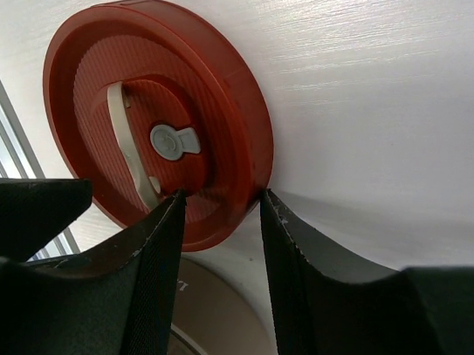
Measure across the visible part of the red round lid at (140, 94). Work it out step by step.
Real size ≈ 10.5 cm
Edges: (77, 13), (240, 221)
Size in the image = √((240 − 77)² + (221 − 13)²) = 264 px
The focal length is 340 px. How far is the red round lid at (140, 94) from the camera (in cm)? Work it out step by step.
Depth = focal length × real size / size in the image = 340 × 10.5 / 264 = 13.5 cm
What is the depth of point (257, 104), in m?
0.125
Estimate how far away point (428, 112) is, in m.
0.105
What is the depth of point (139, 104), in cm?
14.0
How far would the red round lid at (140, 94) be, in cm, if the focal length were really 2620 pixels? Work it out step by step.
Depth = focal length × real size / size in the image = 2620 × 10.5 / 264 = 104.2 cm
